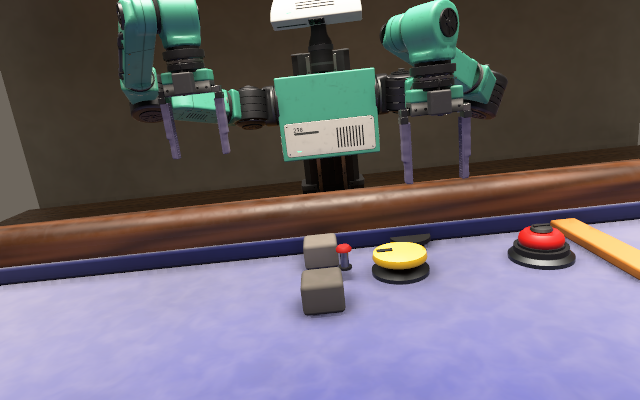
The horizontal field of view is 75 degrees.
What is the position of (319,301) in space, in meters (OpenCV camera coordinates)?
(-0.001, 0.163, 0.674)

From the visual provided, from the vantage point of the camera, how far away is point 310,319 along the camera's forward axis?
67.5 cm

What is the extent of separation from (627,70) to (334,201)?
6.121 meters

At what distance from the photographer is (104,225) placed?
949 mm

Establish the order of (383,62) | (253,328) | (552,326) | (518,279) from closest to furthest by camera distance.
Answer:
(552,326) < (253,328) < (518,279) < (383,62)

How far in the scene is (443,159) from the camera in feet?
18.425

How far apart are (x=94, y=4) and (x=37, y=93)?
53.20 inches

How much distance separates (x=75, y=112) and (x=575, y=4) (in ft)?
21.046

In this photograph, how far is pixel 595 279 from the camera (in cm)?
70.3

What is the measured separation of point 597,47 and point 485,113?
18.768ft

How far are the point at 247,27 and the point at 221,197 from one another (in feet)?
6.951

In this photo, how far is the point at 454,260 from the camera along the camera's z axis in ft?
2.733

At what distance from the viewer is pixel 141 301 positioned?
0.802 meters

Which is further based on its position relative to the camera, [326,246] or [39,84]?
[39,84]

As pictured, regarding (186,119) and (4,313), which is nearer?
(4,313)

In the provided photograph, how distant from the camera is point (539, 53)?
5293mm

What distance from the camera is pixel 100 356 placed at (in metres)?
0.635

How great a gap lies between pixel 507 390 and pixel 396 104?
2.434 ft

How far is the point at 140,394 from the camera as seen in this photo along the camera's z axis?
54.1 cm

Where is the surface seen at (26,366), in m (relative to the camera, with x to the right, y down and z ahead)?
(-0.441, 0.250, 0.630)

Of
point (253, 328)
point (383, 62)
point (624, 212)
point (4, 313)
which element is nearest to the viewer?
point (253, 328)

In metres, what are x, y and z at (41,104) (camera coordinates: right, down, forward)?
(-3.558, -1.220, 5.359)

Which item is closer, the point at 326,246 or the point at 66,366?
the point at 66,366
